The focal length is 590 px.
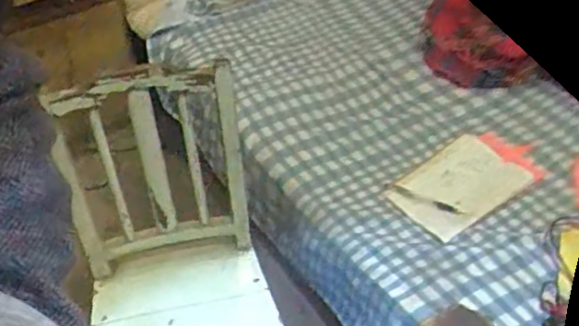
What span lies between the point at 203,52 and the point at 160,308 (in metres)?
0.719

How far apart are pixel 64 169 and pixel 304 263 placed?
1.777 feet

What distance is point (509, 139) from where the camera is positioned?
123.0cm

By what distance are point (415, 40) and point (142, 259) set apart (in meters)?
0.871

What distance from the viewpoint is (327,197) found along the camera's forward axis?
114.9 cm

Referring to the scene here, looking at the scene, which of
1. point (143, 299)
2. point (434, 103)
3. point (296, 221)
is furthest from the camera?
point (434, 103)

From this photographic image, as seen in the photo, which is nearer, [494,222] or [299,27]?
[494,222]

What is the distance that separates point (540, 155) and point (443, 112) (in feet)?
0.730

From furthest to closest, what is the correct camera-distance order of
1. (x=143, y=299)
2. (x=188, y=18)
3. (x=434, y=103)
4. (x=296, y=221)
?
1. (x=188, y=18)
2. (x=434, y=103)
3. (x=296, y=221)
4. (x=143, y=299)

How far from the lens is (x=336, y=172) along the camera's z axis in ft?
3.831

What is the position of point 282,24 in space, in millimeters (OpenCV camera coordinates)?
(-17, -346, 1471)

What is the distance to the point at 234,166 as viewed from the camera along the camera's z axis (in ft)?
3.341

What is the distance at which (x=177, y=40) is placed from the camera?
146.1cm

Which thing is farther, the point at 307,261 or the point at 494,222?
the point at 307,261

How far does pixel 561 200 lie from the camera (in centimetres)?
111.1

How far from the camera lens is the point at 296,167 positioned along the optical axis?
3.955 ft

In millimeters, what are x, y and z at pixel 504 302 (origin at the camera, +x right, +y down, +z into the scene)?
(366, 237, 1001)

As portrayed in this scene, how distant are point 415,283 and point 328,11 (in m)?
0.781

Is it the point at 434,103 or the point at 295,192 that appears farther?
the point at 434,103

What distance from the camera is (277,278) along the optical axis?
136.9 centimetres

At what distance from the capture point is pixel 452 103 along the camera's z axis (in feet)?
4.354

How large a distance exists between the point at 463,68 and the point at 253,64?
1.643 feet

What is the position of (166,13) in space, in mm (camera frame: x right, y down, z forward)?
(-328, -399, 1570)
